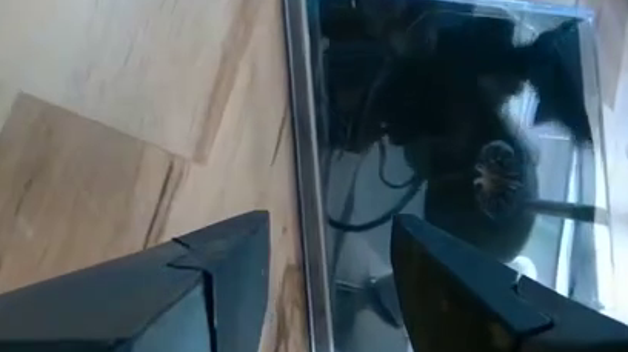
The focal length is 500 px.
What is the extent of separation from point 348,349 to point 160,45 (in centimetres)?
9.6

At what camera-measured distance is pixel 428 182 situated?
159 millimetres

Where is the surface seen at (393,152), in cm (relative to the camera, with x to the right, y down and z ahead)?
(2.3, -0.7, 15.0)

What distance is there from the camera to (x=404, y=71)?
0.154 metres

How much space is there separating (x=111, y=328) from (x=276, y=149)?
0.088m

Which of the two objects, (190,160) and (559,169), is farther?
(559,169)

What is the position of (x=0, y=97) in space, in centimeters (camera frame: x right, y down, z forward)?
(-6.3, -1.6, 9.6)

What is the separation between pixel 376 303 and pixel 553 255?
9.0 centimetres

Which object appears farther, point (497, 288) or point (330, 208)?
point (330, 208)

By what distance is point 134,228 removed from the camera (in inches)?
4.41

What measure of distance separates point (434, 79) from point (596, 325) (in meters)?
0.110

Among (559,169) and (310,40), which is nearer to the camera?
(310,40)

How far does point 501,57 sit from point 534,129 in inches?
1.26

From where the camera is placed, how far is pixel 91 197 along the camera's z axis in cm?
10.7

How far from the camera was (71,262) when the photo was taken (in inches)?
4.12

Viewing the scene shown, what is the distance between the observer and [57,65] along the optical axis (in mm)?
102

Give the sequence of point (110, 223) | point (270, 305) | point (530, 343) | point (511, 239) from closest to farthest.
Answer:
point (530, 343) < point (110, 223) < point (270, 305) < point (511, 239)

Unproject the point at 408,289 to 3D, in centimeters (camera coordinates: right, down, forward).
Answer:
(1.8, 2.1, 9.6)

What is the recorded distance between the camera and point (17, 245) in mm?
99

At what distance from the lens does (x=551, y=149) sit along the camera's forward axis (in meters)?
0.198

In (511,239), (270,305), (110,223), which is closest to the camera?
(110,223)

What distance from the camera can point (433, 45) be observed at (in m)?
0.161

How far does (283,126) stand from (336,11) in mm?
37
